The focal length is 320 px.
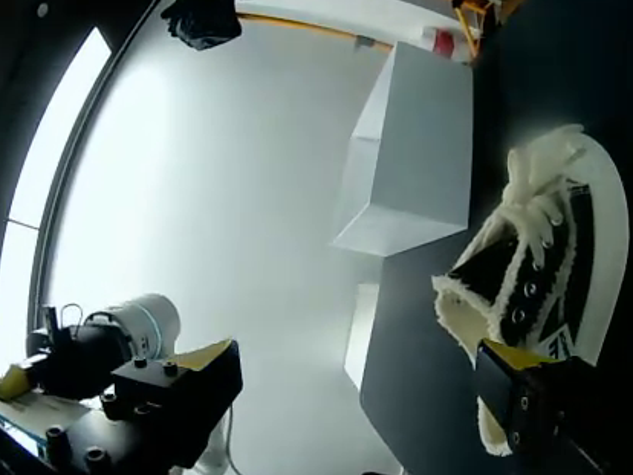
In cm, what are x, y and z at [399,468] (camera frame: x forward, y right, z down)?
(151.6, 44.3, 138.5)

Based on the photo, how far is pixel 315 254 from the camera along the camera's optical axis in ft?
5.324

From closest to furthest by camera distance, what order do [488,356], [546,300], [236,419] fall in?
1. [488,356]
2. [546,300]
3. [236,419]

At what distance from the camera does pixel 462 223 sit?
39.8 cm

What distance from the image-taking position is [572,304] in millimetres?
151

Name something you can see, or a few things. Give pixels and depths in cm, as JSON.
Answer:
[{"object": "shoe", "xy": [542, 252], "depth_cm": 15.9}]

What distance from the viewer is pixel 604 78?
0.166 m

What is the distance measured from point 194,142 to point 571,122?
5.733 ft

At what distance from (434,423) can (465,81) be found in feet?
1.708

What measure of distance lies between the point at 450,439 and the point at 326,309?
129.0cm

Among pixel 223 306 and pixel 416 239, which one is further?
pixel 223 306

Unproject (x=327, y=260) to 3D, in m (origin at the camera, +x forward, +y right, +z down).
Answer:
(1.622, 0.057, 0.115)

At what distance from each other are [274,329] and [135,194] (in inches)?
41.58

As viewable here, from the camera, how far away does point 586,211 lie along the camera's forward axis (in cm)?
15.2

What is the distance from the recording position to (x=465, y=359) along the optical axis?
33.1cm

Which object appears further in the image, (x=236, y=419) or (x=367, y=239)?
(x=236, y=419)

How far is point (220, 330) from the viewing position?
1.538 meters

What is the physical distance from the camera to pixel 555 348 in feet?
0.486
